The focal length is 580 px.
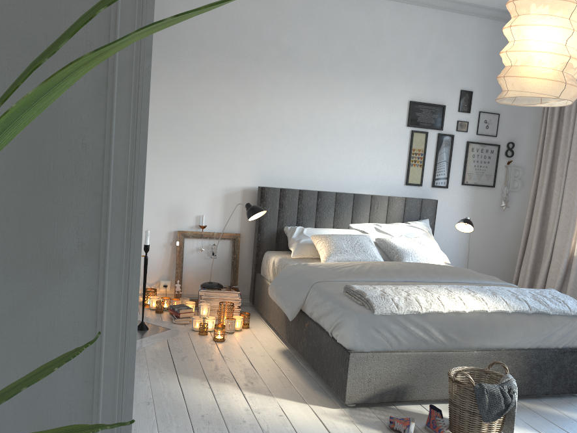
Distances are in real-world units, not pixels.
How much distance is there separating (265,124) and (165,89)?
0.87 metres

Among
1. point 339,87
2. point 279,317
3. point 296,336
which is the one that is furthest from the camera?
point 339,87

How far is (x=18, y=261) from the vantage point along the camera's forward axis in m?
1.01

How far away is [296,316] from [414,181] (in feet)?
7.13

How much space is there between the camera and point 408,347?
304 cm

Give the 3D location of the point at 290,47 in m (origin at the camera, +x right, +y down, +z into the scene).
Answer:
(0.02, -1.42, 4.91)

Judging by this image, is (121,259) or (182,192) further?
(182,192)

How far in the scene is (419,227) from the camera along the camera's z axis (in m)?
5.05

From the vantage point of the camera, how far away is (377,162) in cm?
526

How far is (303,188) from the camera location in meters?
5.08

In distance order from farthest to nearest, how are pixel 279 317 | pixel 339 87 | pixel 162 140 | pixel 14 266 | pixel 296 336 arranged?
pixel 339 87, pixel 162 140, pixel 279 317, pixel 296 336, pixel 14 266

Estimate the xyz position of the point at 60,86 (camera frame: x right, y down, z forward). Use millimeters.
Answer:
(-243, -138, 620)

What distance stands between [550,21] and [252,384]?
231 cm

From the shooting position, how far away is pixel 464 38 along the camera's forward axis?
5.37 metres

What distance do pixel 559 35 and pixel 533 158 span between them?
3.77 m

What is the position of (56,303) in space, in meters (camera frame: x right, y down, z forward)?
(-0.42, 0.16, 1.03)

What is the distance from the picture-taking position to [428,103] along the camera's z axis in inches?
209

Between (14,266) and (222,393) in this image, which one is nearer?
(14,266)

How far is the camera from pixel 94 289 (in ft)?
3.44

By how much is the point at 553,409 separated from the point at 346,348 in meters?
1.29

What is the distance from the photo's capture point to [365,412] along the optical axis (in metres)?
2.97

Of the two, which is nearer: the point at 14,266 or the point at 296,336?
the point at 14,266

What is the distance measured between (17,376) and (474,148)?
5.11m
